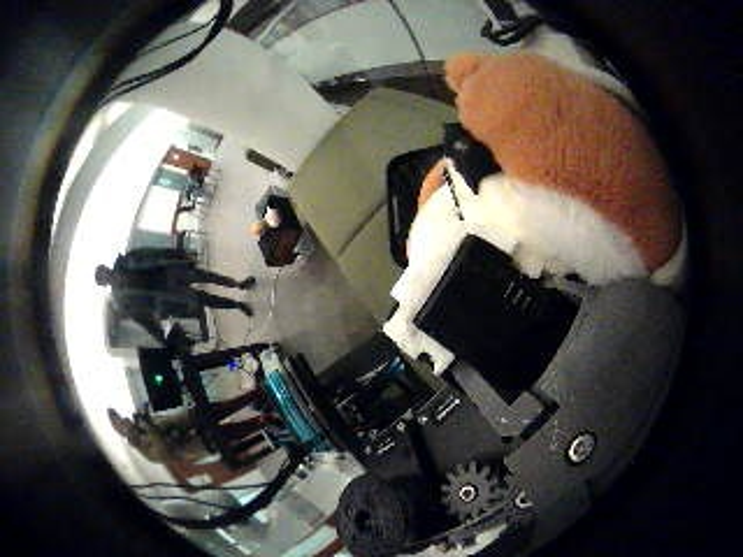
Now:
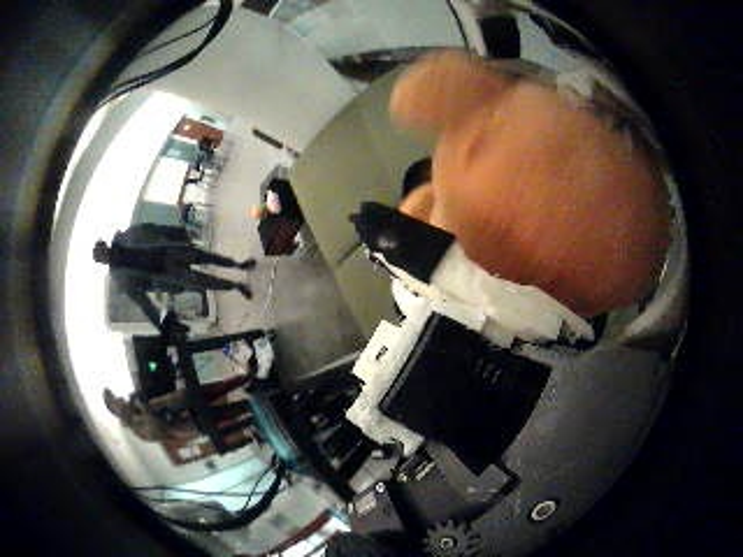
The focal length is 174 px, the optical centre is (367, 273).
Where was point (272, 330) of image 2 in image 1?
[277, 343]
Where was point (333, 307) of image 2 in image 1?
[336, 310]
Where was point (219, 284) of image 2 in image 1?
[220, 302]
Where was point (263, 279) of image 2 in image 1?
[263, 297]
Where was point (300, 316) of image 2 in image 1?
[304, 326]
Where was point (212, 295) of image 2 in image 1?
[212, 317]
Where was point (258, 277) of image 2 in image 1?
[259, 295]
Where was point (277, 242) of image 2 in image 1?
[277, 255]
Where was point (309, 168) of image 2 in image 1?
[309, 178]
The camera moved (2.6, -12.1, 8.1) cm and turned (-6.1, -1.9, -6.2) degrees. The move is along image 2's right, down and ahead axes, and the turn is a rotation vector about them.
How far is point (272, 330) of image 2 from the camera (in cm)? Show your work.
In image 1: (277, 343)
Lens distortion: too large to triangulate
Depth ~ 144.3 cm
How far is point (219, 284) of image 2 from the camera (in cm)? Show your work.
In image 1: (220, 302)
Lens distortion: too large to triangulate
Depth ~ 140.0 cm
